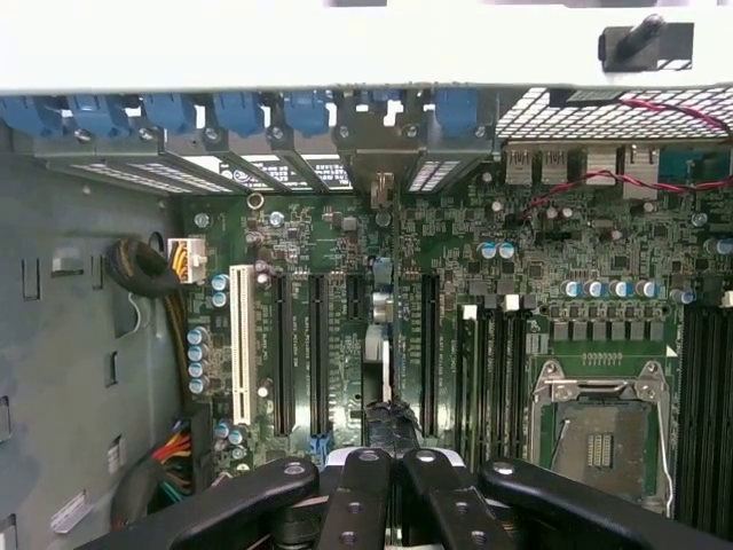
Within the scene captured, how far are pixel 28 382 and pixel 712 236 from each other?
32.1cm

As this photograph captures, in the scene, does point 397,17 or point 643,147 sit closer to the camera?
point 397,17

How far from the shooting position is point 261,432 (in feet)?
0.84

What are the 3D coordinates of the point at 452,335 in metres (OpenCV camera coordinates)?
(0.048, 0.030, 0.248)

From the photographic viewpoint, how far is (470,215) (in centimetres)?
24.4

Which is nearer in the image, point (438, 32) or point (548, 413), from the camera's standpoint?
point (438, 32)

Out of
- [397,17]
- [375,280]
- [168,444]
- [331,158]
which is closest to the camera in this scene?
[397,17]

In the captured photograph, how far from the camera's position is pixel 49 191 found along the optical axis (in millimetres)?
158

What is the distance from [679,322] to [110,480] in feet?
0.97

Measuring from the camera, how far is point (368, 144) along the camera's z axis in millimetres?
138

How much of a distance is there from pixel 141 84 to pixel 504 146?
0.17 metres

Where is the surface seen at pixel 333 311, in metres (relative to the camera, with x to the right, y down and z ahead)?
(-0.018, 0.017, 0.250)

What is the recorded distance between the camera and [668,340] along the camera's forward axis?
9.67 inches

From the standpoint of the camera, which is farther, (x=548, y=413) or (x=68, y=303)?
(x=548, y=413)

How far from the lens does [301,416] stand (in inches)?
9.99

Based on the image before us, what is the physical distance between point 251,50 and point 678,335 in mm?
260

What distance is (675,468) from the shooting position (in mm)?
250

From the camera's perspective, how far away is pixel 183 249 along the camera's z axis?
0.744ft

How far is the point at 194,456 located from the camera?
0.765 ft

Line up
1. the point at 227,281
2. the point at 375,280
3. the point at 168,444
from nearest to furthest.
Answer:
the point at 375,280 → the point at 168,444 → the point at 227,281

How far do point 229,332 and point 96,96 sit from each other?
150 millimetres

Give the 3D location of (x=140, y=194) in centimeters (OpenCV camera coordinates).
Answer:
(-10.9, -4.2, 21.8)

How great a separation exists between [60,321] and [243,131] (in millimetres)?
103
